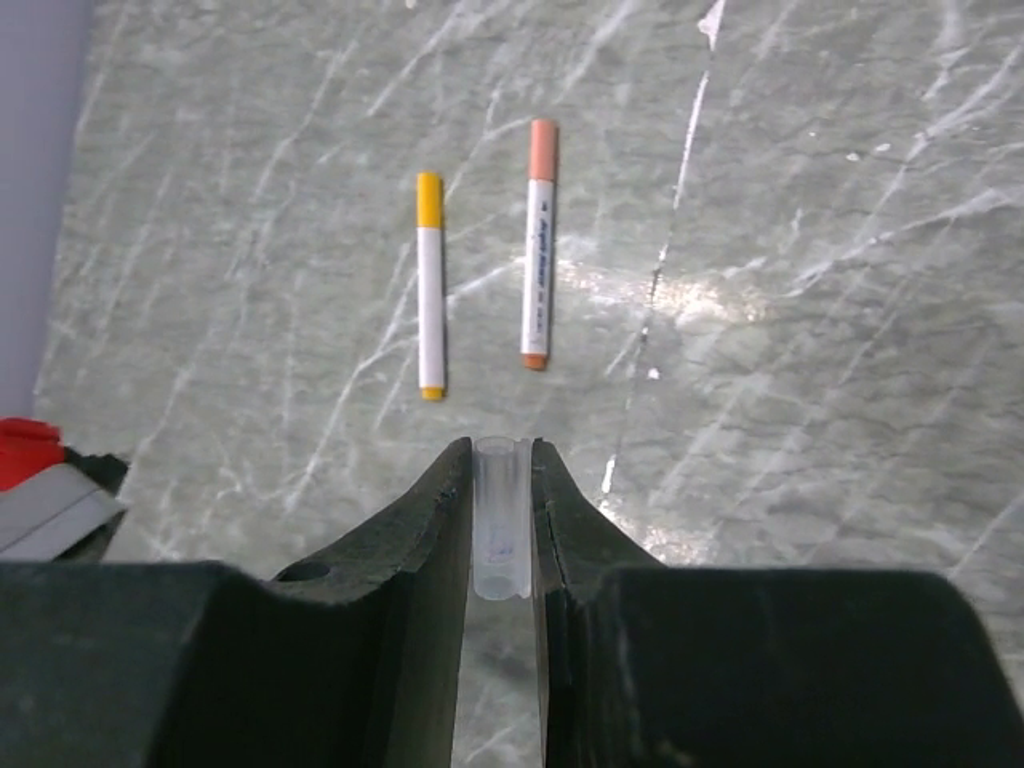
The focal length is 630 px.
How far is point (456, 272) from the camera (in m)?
0.340
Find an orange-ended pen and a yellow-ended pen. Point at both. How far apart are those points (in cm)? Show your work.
Orange-ended pen: at (541, 132), depth ≈ 31.0 cm
Yellow-ended pen: at (428, 183), depth ≈ 34.0 cm
Offset in the image plane ≈ 6.3 cm
Depth offset = 34.0 - 31.0 = 3.0 cm
Straight-line distance = √(offset in the image plane² + depth offset²) = √(6.3² + 3.0²) = 7.0 cm
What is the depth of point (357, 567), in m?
0.077
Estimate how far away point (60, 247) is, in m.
0.517
